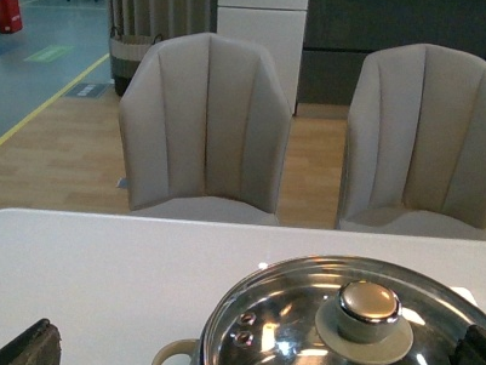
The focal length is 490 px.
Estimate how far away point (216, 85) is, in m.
1.398
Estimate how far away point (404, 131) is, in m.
1.367
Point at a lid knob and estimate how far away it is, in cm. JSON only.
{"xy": [370, 308], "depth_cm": 32.5}
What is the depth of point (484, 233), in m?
1.381
